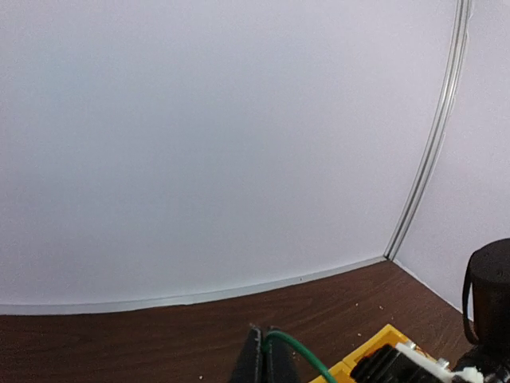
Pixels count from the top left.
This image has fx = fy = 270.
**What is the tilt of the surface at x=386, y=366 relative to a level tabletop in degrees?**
Roughly 56 degrees

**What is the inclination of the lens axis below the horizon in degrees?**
Roughly 19 degrees

